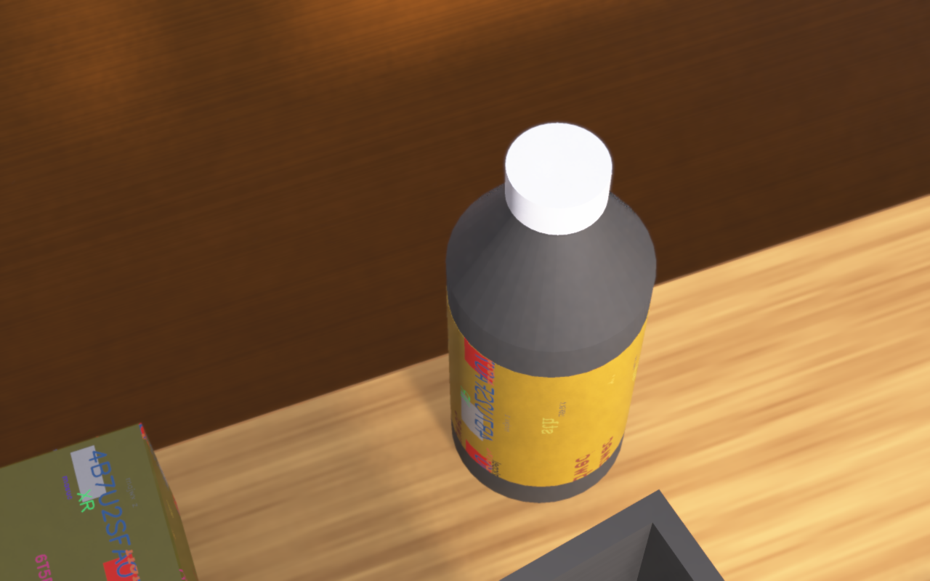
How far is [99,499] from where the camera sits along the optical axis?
45.8cm

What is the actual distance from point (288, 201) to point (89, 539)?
53.2cm

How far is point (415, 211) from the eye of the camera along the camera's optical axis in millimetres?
1029

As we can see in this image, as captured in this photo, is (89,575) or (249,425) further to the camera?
(249,425)

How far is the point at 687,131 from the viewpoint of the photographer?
1.072m

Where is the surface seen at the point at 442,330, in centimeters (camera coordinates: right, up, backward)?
(-1.9, -3.3, -118.4)

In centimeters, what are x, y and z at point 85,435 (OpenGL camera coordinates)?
(-29.4, -11.2, -111.6)

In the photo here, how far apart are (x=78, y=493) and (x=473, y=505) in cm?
14.5

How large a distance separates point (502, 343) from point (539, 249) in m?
0.035

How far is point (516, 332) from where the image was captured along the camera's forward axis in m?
0.431

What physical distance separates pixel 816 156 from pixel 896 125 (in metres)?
0.073

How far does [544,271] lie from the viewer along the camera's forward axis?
42.0 centimetres

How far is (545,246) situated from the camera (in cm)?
41.7

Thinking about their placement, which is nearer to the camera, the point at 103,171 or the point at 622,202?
the point at 622,202

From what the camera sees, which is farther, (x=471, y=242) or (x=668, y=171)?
(x=668, y=171)

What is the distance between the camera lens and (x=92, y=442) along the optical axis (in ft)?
1.537

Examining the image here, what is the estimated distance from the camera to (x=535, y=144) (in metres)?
0.411
